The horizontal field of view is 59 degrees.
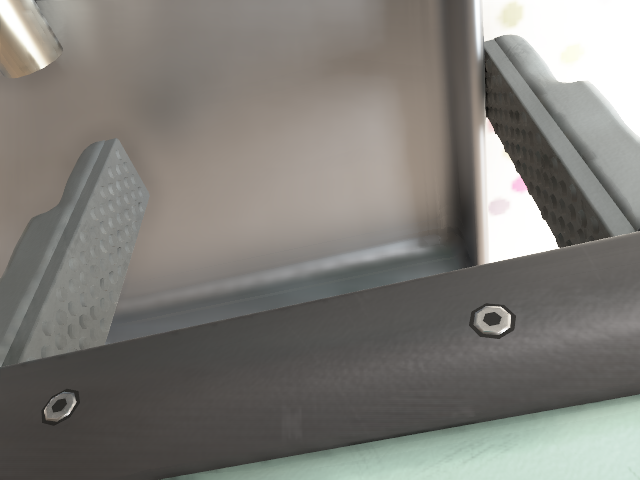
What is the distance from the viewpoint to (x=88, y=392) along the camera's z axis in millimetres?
67

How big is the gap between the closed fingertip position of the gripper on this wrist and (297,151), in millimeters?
27

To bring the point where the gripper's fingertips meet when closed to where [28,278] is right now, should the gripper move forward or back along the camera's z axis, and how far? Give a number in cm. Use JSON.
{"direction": "back", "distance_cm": 4.0}

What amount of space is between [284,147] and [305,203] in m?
0.023

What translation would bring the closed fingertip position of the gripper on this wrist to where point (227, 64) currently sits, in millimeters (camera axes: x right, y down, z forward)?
(-21, -18, 6)

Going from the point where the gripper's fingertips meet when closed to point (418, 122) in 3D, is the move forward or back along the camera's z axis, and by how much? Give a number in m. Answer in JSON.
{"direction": "forward", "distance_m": 0.023}

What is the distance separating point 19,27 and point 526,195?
0.162m

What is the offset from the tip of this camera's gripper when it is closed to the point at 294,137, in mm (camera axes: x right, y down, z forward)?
(-3, -1, 24)

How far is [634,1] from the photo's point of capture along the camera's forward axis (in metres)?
0.155

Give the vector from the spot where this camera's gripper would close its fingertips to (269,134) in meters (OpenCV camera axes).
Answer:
(-0.010, -0.001, 0.022)

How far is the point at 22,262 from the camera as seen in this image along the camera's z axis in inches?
4.52

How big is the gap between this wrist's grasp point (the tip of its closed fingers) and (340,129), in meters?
0.025

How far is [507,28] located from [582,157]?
7.8 centimetres

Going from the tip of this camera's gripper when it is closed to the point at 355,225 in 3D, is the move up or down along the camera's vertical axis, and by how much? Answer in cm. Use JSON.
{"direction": "down", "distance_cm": 2.6}

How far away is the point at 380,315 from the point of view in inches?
2.53

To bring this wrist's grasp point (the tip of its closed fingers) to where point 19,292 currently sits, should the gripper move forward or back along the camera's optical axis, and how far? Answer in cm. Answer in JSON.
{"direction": "back", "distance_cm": 4.3}

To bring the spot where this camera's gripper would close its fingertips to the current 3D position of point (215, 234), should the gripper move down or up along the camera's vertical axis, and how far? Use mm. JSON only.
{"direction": "down", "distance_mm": 29}

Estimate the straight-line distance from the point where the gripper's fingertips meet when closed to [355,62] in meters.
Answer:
0.025

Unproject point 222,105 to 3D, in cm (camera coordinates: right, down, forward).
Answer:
(-2.8, -3.9, 16.4)

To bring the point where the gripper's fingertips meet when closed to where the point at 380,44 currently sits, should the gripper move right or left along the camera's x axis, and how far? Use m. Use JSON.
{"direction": "right", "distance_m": 0.022}
